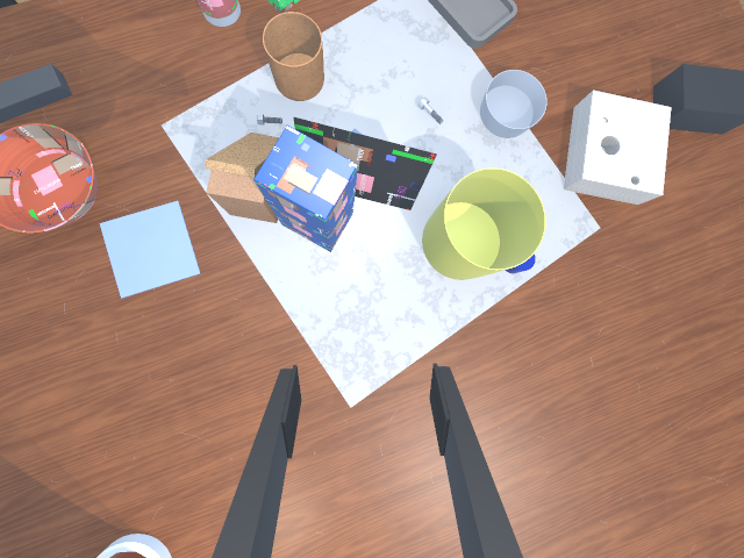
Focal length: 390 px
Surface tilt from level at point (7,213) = 65°
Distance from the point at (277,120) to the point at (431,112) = 20.9 centimetres
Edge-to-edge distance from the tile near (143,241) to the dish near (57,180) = 2.0 centimetres
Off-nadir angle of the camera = 7°
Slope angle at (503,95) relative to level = 0°
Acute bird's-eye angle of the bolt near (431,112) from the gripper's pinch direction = 47°
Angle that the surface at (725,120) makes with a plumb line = 0°
